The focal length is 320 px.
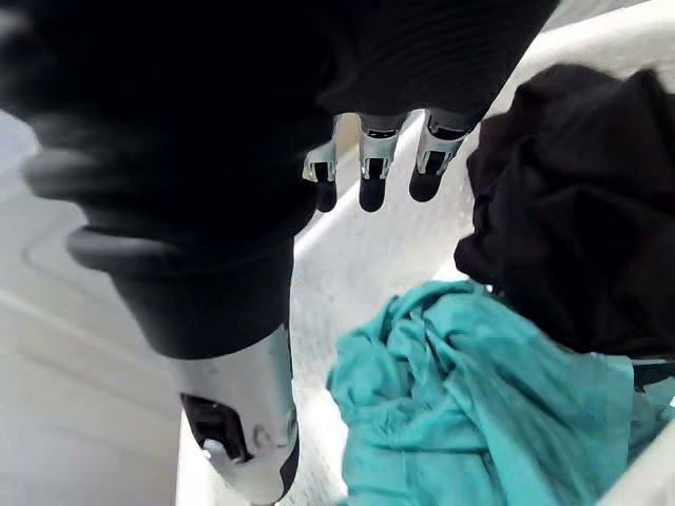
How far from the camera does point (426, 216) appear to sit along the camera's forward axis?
0.297m

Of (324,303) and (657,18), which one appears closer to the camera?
(657,18)

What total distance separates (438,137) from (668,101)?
4.38 inches

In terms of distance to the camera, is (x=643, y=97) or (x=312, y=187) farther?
(x=643, y=97)

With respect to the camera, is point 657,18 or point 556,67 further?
point 556,67

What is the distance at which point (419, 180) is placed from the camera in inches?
6.58

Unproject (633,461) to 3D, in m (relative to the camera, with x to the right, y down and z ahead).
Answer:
(0.139, 0.089, 0.144)

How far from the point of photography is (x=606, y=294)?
0.530 ft

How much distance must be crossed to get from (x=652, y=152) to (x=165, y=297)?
200 millimetres

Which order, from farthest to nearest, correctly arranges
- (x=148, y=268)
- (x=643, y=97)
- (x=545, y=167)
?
(x=545, y=167)
(x=643, y=97)
(x=148, y=268)

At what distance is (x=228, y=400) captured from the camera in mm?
77

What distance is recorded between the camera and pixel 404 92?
0.067 meters

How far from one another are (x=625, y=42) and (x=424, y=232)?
0.175 metres

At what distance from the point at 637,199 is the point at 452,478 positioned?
164 millimetres

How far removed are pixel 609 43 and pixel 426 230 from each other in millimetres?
168

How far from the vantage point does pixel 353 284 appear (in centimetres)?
29.8

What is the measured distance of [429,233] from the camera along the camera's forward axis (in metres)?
0.302

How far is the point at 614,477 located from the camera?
14.1 centimetres

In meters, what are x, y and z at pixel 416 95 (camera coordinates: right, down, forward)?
(0.019, -0.037, 0.069)

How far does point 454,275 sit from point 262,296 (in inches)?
10.58

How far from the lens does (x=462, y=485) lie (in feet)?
0.555

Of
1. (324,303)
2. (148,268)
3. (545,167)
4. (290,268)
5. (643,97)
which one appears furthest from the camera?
(324,303)

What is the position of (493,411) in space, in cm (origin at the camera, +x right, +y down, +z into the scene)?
(8.8, 7.9, 17.4)
